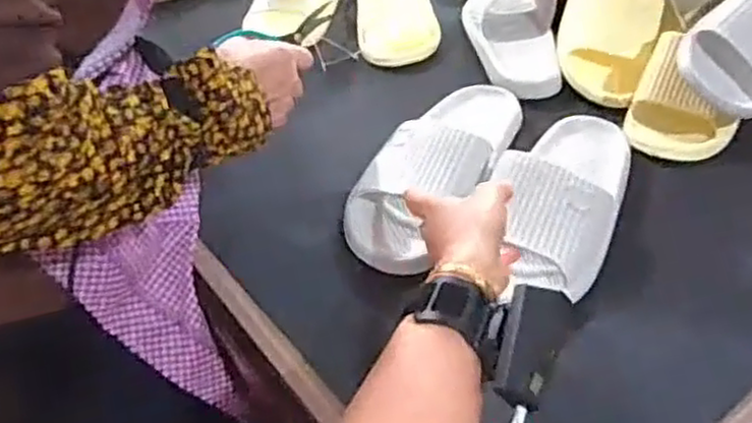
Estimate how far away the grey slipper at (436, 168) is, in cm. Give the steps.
Edge pixels: (490, 85), (367, 266)
Actual size across the line of sight ≈ 21.2 cm
Apparent size = √((490 - 367)² + (266 - 85)²) = 219 px
Focal length ≈ 730 px
Depth = focal length × actual size / apparent size = 730 × 21.2 / 219 = 70.7 cm
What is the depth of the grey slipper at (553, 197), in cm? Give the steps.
Edge pixels: (572, 116), (572, 303)
Actual size across the line of sight ≈ 17.2 cm
Apparent size = 303 - 116 = 187 px
Depth = focal length × actual size / apparent size = 730 × 17.2 / 187 = 67.1 cm
